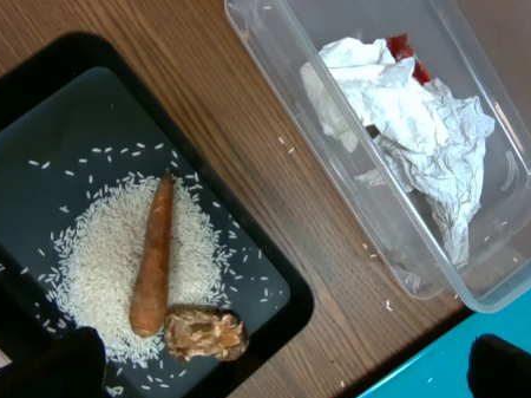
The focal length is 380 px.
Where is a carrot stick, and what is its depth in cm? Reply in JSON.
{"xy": [151, 284], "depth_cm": 28.1}
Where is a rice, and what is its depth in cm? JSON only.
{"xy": [99, 247], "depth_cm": 29.8}
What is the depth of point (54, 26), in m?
0.294
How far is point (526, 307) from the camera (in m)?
0.381
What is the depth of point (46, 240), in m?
0.293
